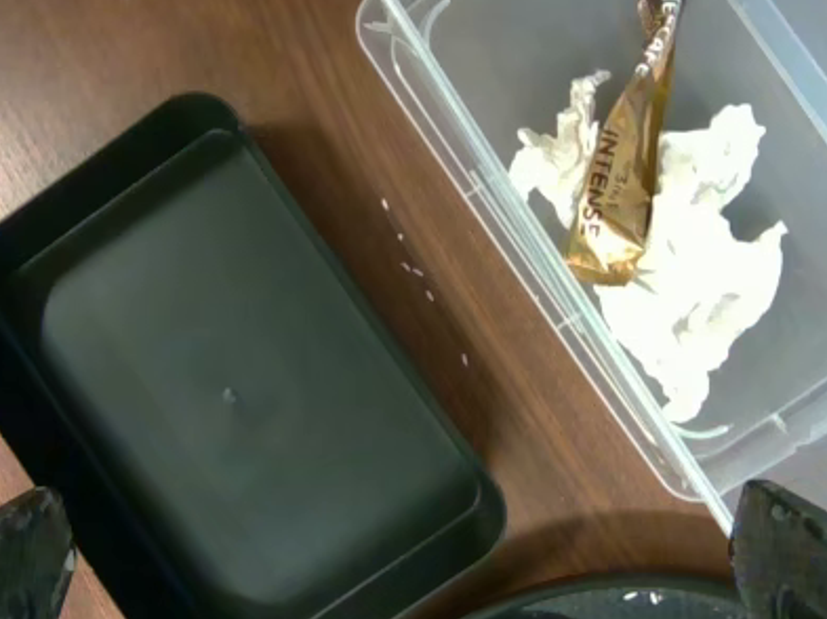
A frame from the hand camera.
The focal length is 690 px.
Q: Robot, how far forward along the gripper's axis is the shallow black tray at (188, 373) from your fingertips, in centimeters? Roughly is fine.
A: 24 centimeters
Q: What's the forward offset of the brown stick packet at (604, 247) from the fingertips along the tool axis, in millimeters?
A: 237 millimeters
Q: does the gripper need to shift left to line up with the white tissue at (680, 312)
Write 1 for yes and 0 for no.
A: 0
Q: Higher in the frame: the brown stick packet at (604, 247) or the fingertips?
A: the brown stick packet at (604, 247)
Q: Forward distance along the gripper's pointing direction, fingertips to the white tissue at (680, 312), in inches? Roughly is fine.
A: 9 inches
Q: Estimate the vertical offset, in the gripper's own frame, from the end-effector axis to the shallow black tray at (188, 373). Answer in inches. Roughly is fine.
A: down by 5 inches
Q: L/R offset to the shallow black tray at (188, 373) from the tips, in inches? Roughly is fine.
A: left by 5 inches
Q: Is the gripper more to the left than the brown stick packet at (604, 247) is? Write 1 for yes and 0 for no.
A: 1
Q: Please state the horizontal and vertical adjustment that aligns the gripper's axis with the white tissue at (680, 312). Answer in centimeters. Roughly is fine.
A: right by 14 centimeters / down by 9 centimeters
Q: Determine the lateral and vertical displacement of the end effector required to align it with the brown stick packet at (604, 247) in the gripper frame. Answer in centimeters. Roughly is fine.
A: right by 10 centimeters / down by 6 centimeters
